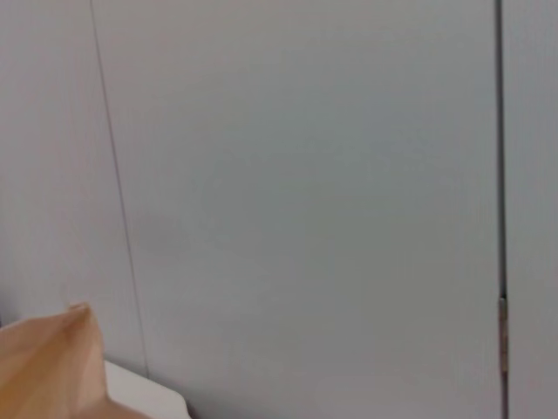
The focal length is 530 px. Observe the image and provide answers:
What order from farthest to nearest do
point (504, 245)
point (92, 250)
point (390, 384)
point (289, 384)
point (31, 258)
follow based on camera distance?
1. point (31, 258)
2. point (92, 250)
3. point (289, 384)
4. point (390, 384)
5. point (504, 245)

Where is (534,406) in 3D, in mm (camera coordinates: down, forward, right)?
(108, 293, 137)

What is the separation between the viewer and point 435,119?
294 mm

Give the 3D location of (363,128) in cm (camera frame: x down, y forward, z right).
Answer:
(-5.1, 32.8, 4.9)

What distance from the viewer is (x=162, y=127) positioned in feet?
1.564

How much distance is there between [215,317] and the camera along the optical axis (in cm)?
48.6

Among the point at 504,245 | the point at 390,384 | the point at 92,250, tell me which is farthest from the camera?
the point at 92,250

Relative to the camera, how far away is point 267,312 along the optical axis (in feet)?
1.423

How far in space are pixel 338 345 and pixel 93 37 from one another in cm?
37.5

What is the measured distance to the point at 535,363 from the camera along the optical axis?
0.287 meters

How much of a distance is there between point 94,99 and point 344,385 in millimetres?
373

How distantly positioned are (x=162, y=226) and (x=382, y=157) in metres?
0.265

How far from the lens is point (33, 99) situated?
62.6cm

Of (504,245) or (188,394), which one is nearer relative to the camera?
(504,245)

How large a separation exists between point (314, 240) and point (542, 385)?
166mm

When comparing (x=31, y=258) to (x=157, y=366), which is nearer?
(x=157, y=366)

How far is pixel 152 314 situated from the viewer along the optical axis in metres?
0.564

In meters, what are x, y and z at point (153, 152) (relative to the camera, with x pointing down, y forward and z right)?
(-0.055, 0.495, -0.123)

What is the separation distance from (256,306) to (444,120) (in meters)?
0.228

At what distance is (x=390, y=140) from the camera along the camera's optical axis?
0.316 meters

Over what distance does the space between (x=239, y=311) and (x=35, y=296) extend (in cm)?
44.9

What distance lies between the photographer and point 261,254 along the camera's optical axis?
42.2 cm

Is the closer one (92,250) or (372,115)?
(372,115)
